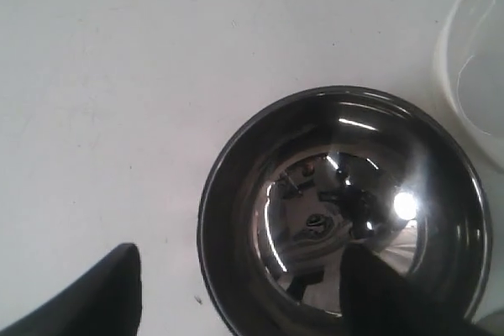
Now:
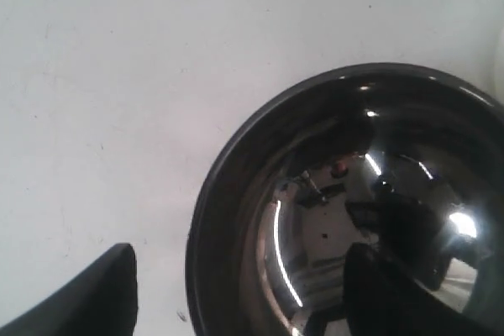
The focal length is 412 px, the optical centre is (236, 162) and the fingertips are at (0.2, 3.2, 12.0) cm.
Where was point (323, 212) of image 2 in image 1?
[300, 197]
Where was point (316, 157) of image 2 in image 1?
[291, 160]
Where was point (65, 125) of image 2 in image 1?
[101, 149]
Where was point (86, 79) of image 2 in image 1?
[118, 111]
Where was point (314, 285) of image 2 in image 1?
[295, 256]
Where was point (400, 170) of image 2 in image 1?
[353, 165]
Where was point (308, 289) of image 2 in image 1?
[291, 256]
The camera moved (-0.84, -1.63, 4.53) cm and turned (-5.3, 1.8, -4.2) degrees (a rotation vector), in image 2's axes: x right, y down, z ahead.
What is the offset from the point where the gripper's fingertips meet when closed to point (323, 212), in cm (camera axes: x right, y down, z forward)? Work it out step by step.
In image 1: (300, 197)
Lens distortion: small
Without the rotation = (300, 197) rotated by (5.3, -1.8, 4.2) degrees = (285, 163)
Parallax in y = 163 - 212 = -49 px
Pixels from centre = 163 - 162 = 1 px
Depth = (focal length * move down - pixels from centre * move ahead) / parallax = (412 * (-1.63) - 1 * 4.53) / (-49) = (-671.56 - 4.53) / (-49) = -676.09 / (-49) = 13.8 cm
Right of the camera = (x - centre x) * depth / focal length = (323 - 236) * 13.8 / 412 = 2.9 cm
Down from the camera = (y - centre y) * depth / focal length = (212 - 162) * 13.8 / 412 = 1.7 cm
Offset = (right, down, depth) - fingertips = (2.9, 1.7, 13.8) - (0.2, 3.2, 12.0) = (2.7, -1.5, 1.8) cm
Is that point where the fingertips would close? no
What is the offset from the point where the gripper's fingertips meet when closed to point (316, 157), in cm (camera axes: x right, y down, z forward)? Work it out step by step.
In image 1: (291, 160)
Lens distortion: small
Without the rotation = (291, 160) rotated by (5.3, -1.8, 4.2) degrees = (279, 125)
Parallax in x = 279 - 316 = -37 px
Pixels from centre = 279 - 236 = 43 px
Depth = (focal length * move right - pixels from centre * move ahead) / parallax = (412 * (-0.84) - 43 * 4.53) / (-37) = (-346.08 - 194.79) / (-37) = -540.87 / (-37) = 14.6 cm
Right of the camera = (x - centre x) * depth / focal length = (316 - 236) * 14.6 / 412 = 2.8 cm
Down from the camera = (y - centre y) * depth / focal length = (157 - 162) * 14.6 / 412 = -0.2 cm
Offset = (right, down, depth) - fingertips = (2.8, -0.2, 14.6) - (0.2, 3.2, 12.0) = (2.6, -3.4, 2.6) cm
Is that point where the fingertips would close? no
